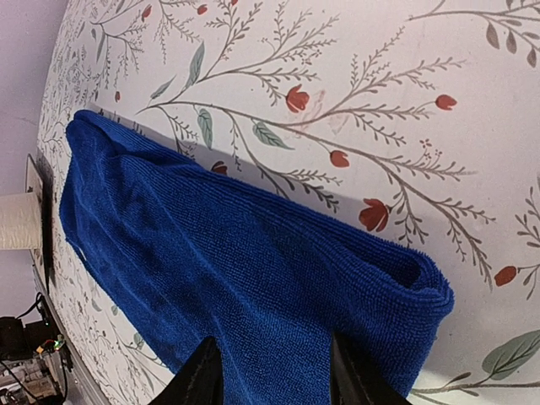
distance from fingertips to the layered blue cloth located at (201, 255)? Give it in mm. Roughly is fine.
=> 55 mm
